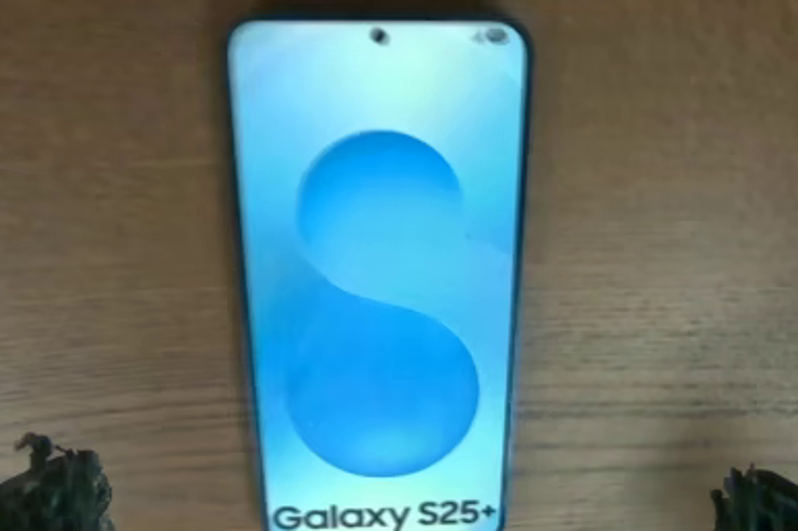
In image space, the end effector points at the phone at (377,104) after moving up.
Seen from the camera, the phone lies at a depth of 6.7 in.
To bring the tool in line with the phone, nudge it left.
